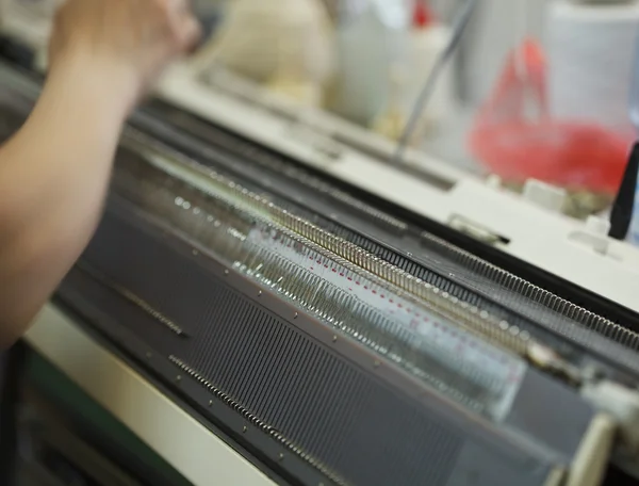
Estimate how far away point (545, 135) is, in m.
1.010
